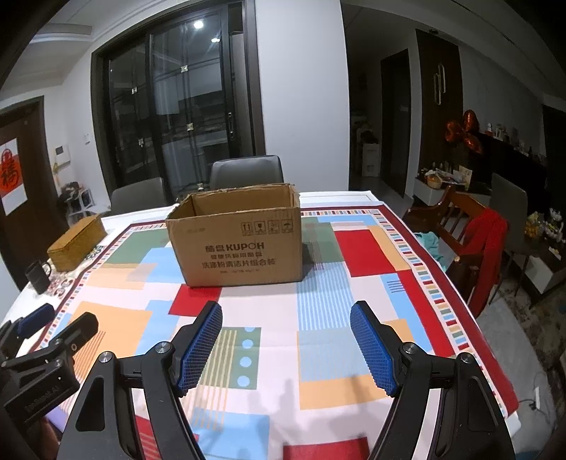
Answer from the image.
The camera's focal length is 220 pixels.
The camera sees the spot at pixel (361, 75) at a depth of 107 inches.
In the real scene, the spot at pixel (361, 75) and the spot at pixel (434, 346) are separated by 159 inches, point to point.
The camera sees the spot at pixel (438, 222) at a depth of 30 inches.
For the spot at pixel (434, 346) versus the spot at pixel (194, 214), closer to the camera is the spot at pixel (434, 346).
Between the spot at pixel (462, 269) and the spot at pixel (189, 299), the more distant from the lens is the spot at pixel (462, 269).
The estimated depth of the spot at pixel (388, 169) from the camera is 121 inches.
